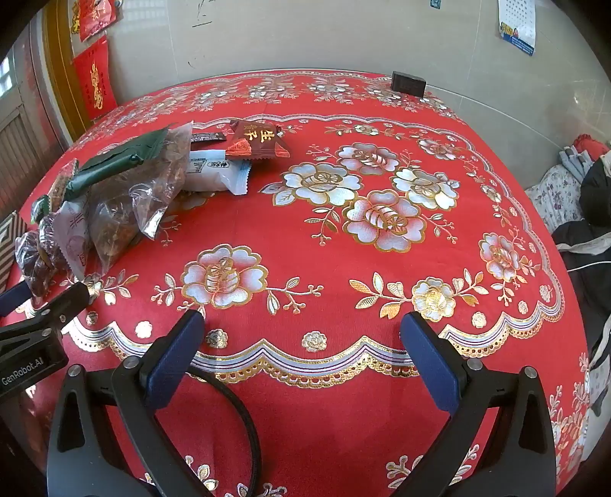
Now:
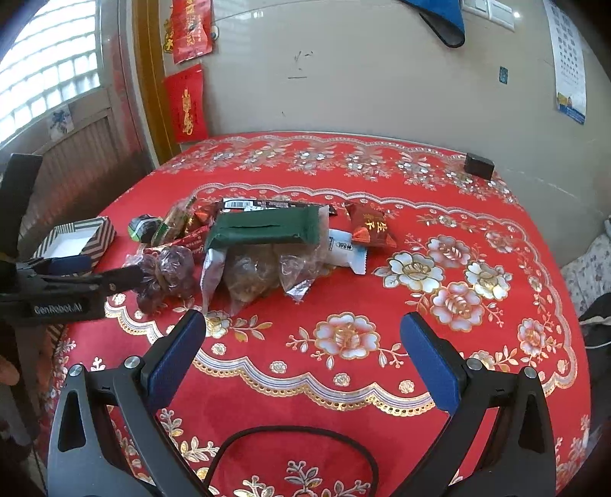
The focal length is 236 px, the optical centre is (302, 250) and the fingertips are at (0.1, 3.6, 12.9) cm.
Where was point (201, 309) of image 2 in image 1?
[79, 277]
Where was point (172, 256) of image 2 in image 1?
[47, 225]
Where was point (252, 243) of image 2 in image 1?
[98, 181]
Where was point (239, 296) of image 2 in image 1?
[104, 250]
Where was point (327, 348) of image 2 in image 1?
[196, 296]
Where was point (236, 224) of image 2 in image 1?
[87, 166]
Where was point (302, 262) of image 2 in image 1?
[151, 189]
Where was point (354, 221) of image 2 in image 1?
[233, 135]
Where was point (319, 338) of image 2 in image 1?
[187, 283]
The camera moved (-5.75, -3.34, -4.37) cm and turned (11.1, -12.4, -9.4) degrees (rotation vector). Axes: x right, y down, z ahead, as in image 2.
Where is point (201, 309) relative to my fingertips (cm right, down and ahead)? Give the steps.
In image 1: (79, 277)
Lens distortion: too large to triangulate
Depth by eye ≈ 19.8 cm
Right of the camera ≈ -9.3 cm
Down from the camera ≈ 5.5 cm
From the fingertips = (right, down, depth) - fingertips = (-9.3, 5.5, 19.8) - (0.1, 3.6, 12.9) = (-9.4, 1.9, 6.9) cm
If I closed now, would that point be between the fingertips? no
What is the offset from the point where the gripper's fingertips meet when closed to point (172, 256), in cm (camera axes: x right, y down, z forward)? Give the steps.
In image 1: (47, 225)
Lens distortion: too large to triangulate
Depth by eye ≈ 19.3 cm
Right of the camera ≈ -12.0 cm
Down from the camera ≈ 0.6 cm
From the fingertips = (right, down, depth) - fingertips = (-12.0, 0.6, 19.3) - (0.1, 3.6, 12.9) = (-12.1, -3.0, 6.4) cm
If I closed now, would that point be between the fingertips? no
